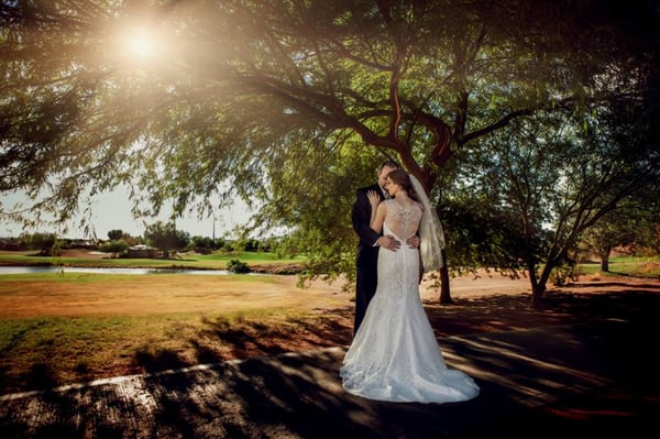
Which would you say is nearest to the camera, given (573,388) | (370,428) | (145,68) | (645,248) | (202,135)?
(370,428)

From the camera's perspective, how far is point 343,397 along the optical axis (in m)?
4.36

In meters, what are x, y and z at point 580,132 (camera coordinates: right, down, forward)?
(7.64, -2.65, 11.81)

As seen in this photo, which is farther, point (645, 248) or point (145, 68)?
point (645, 248)

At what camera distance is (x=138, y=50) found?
7.07 m

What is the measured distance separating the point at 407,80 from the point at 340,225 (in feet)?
18.2

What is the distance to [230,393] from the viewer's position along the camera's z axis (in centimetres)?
443

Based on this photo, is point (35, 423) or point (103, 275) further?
point (103, 275)

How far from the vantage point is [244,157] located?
11.0 meters

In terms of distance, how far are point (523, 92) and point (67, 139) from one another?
929 cm

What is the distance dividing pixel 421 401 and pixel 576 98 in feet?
17.5

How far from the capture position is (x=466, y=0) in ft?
21.0

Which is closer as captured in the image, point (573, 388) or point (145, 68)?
point (573, 388)

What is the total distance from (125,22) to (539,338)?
31.2 feet

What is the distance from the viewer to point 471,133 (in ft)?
45.3

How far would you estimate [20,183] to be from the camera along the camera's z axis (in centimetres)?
705

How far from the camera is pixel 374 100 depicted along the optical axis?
13852 mm

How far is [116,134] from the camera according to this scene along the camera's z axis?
8.40 meters

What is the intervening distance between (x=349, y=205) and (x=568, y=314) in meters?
7.73

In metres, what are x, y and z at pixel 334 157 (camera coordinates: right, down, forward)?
(0.17, -2.13, 13.36)

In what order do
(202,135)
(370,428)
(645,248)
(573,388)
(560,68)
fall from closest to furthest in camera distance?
1. (370,428)
2. (573,388)
3. (560,68)
4. (202,135)
5. (645,248)

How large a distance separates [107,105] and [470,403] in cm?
861

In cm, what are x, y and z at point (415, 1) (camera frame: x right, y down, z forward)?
(152, -389, 691)
